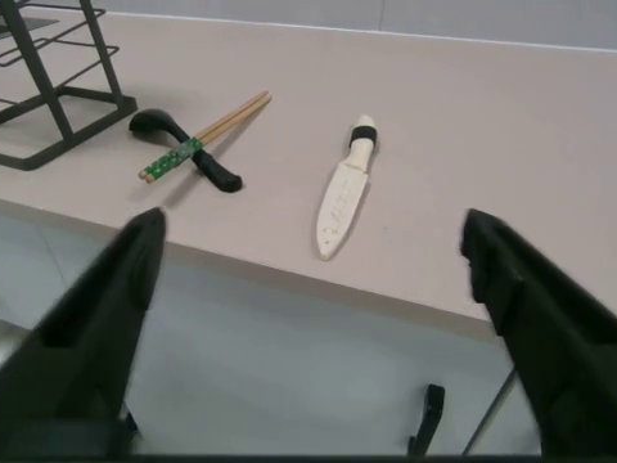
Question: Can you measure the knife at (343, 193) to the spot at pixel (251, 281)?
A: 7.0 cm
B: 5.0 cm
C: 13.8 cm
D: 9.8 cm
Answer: D: 9.8 cm

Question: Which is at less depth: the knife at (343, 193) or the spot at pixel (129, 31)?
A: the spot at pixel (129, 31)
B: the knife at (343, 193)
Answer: B: the knife at (343, 193)

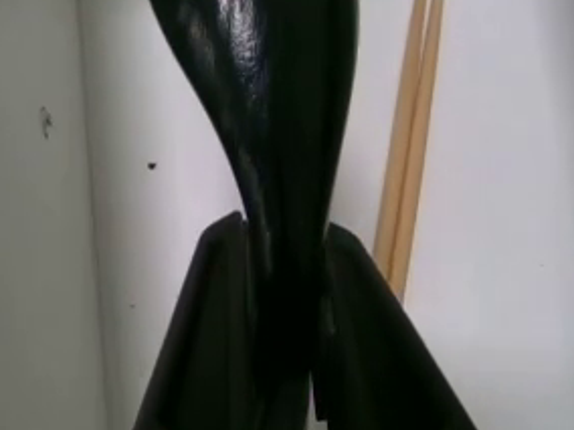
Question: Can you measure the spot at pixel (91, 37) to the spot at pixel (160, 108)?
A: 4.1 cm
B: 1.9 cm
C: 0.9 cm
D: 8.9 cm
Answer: A: 4.1 cm

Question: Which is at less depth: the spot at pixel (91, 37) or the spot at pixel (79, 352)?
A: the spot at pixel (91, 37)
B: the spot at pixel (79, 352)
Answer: B: the spot at pixel (79, 352)

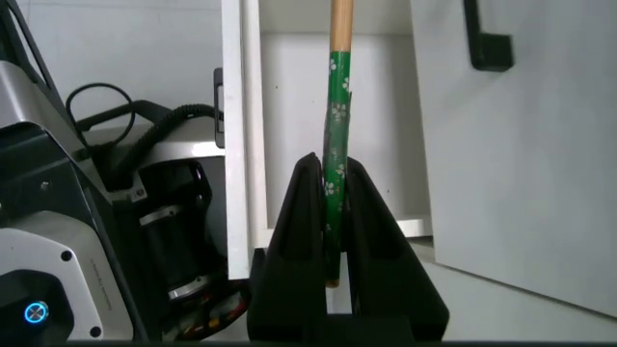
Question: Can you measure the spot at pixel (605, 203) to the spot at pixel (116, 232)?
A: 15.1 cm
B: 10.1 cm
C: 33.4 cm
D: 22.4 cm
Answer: C: 33.4 cm

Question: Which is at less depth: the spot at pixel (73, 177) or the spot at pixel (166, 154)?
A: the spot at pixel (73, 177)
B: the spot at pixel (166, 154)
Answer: A: the spot at pixel (73, 177)

